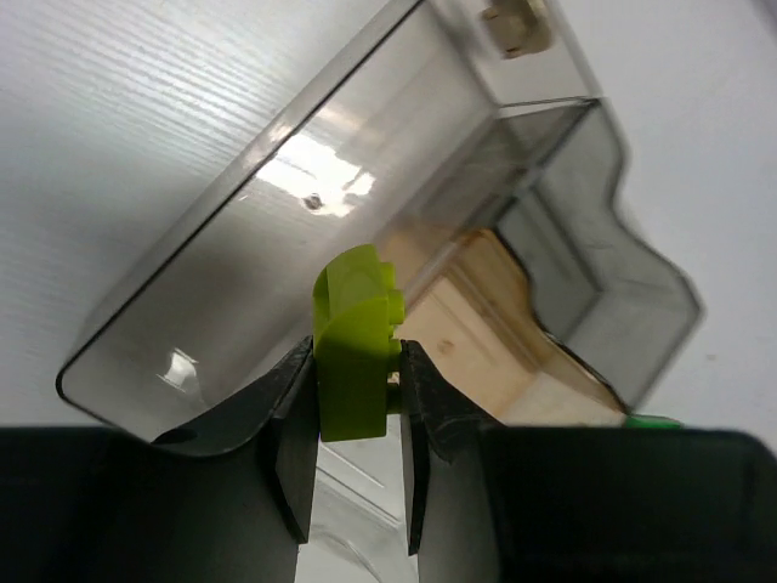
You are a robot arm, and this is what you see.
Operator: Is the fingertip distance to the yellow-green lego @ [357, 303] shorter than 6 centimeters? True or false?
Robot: true
